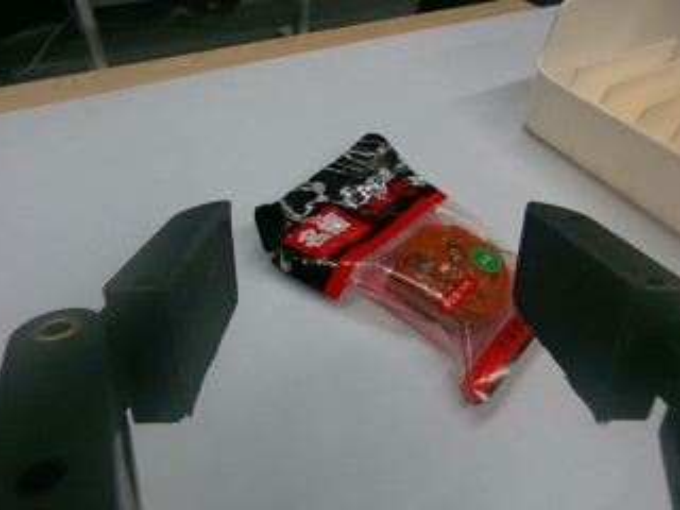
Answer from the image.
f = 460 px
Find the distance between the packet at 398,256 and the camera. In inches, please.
approx. 9.6 inches
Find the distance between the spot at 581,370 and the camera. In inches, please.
approx. 3.4 inches
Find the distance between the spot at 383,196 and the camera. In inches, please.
approx. 11.2 inches
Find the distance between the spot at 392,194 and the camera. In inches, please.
approx. 11.2 inches
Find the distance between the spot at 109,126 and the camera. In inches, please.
approx. 12.8 inches
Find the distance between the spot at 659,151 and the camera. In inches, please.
approx. 10.9 inches
